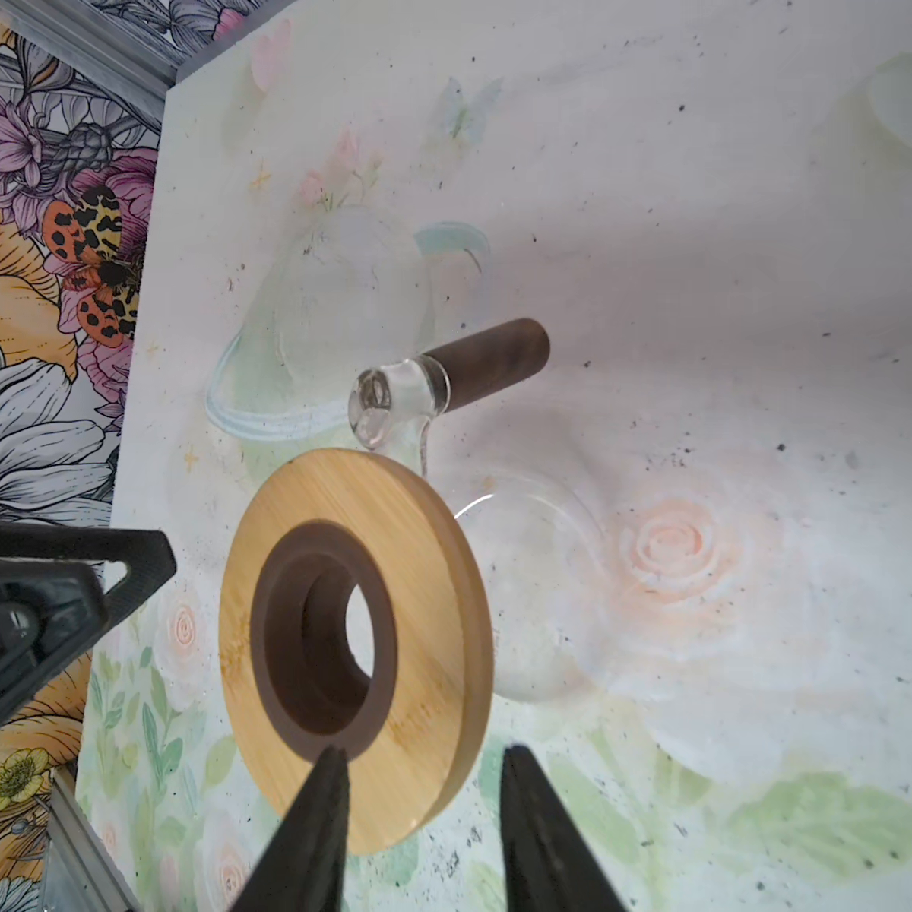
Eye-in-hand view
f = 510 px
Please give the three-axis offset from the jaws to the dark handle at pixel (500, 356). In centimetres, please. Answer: 3.0 centimeters to the right, then 4.3 centimeters up, then 12.1 centimeters forward
